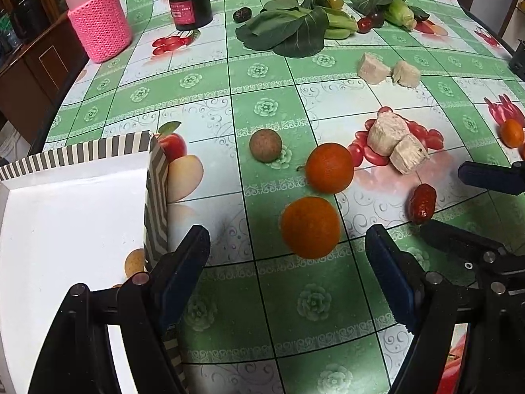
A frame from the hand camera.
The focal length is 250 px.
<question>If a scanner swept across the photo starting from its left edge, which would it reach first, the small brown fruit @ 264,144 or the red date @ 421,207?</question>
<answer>The small brown fruit</answer>
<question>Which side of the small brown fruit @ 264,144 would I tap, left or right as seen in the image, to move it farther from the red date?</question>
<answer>Right</answer>
